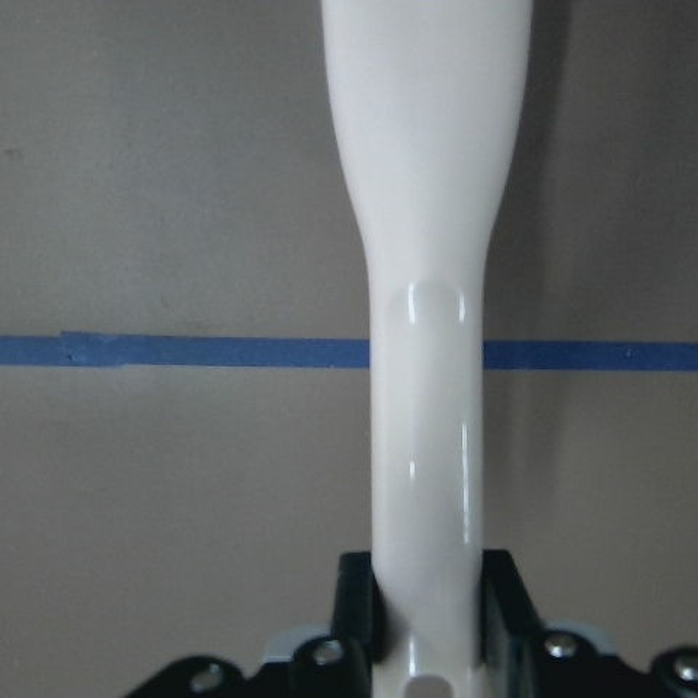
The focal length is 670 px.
Right now, the white brush handle is 12 centimetres from the gripper tips.
